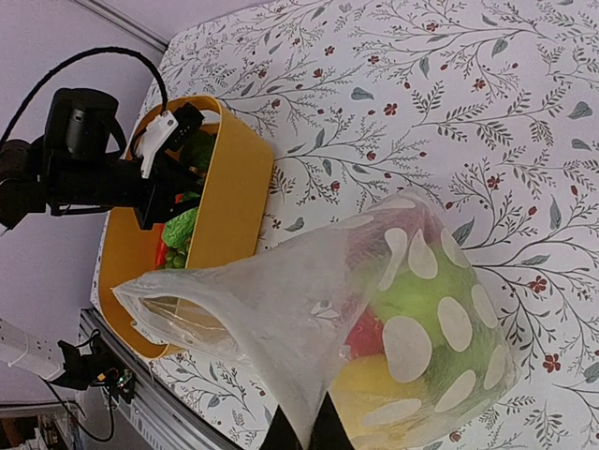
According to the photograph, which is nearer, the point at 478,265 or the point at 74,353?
the point at 478,265

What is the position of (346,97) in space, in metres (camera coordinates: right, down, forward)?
(0.057, -0.157, 0.374)

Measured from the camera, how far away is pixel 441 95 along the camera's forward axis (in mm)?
309

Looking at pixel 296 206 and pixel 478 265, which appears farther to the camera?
pixel 296 206

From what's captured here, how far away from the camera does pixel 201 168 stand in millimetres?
464

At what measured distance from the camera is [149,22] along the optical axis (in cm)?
62.8

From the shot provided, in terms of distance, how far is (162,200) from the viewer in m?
0.345

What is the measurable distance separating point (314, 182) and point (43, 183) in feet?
0.984

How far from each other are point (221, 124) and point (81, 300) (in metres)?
0.688

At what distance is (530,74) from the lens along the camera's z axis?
257 mm

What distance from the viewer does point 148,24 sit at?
64.3 centimetres

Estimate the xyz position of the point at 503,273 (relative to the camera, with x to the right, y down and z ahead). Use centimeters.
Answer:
(18.6, 4.6, 25.1)

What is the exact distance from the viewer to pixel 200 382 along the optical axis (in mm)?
416

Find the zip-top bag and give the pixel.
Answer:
[281,309]

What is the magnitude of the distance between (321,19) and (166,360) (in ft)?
1.961

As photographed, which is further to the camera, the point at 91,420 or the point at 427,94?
the point at 91,420

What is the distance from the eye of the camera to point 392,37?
1.160ft

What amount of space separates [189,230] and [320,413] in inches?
15.05
